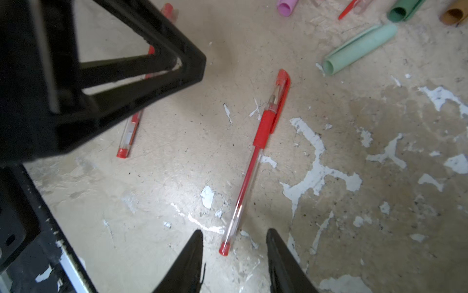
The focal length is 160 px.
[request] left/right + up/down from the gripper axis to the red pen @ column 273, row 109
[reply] 3.3 centimetres right and 5.2 centimetres up
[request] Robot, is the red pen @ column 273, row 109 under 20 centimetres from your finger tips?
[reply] yep
